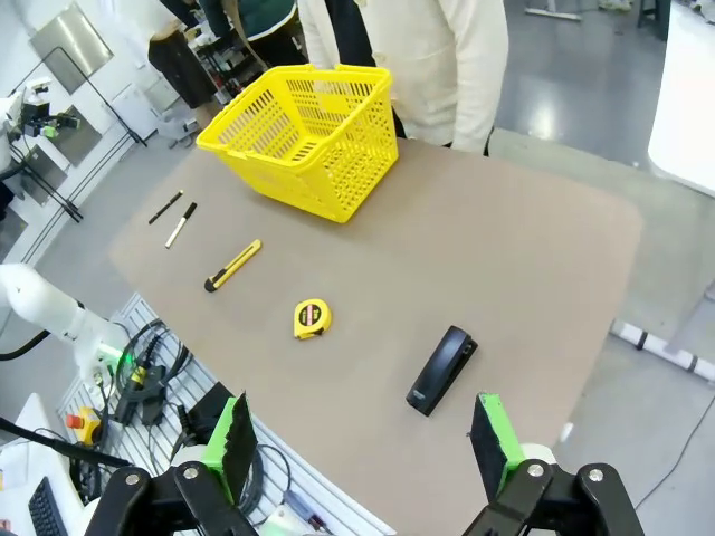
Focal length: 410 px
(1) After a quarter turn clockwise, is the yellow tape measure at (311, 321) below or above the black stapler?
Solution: Above
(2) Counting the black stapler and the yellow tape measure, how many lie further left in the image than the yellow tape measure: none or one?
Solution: None
